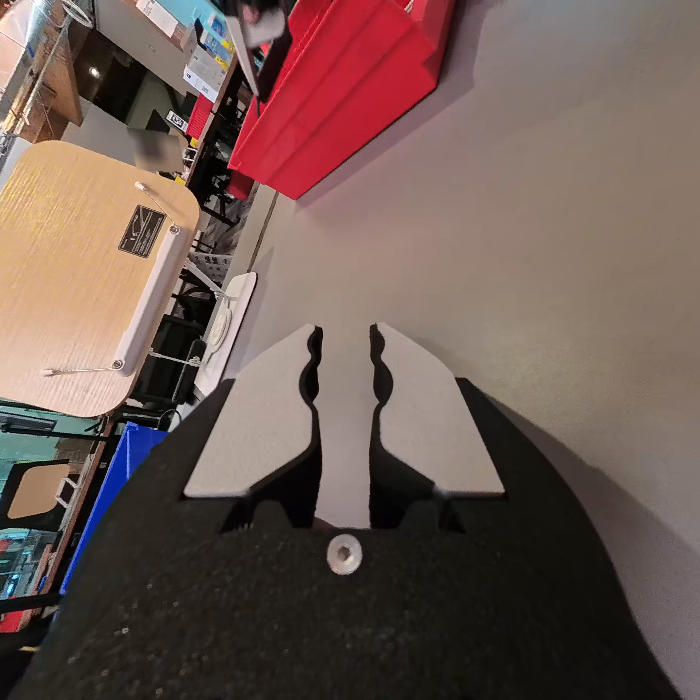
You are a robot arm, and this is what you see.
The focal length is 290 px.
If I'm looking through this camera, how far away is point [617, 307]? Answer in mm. 120 mm
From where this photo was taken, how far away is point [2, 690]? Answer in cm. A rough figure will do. 74 cm
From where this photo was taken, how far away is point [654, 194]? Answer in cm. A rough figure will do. 12 cm
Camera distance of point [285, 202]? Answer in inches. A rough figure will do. 20 in
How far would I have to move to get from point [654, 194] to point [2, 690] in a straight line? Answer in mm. 1505 mm
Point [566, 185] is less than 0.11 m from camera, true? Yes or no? no
